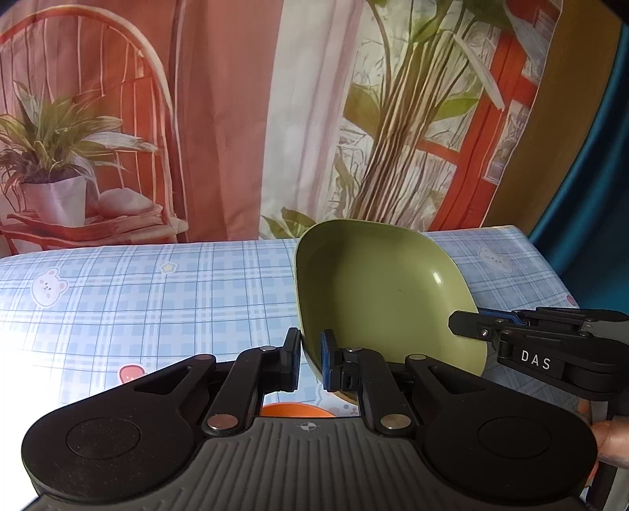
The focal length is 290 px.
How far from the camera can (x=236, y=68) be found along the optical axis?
271 millimetres

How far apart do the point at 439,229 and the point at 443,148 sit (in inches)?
6.17

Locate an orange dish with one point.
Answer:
[295, 411]

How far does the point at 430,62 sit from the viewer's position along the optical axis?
0.923 ft

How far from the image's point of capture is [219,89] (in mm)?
288

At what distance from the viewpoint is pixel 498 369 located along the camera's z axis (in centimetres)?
26.6

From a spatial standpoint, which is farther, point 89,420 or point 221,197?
point 221,197

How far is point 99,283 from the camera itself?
0.272 m

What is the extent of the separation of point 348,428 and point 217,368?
51mm

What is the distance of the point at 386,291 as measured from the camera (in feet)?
0.744

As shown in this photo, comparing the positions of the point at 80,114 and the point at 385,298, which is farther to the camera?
the point at 80,114

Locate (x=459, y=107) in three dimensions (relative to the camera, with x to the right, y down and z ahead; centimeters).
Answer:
(21.2, -22.1, 33.2)

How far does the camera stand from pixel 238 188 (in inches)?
15.81

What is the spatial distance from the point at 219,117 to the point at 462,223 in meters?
0.433

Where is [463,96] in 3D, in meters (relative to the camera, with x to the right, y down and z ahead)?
(0.215, -0.234, 0.318)

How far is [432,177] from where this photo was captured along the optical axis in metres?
0.414

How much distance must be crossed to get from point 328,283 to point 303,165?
23.2 centimetres

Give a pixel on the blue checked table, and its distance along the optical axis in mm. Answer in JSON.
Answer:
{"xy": [157, 306], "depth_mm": 268}

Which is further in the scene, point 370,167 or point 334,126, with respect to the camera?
point 370,167
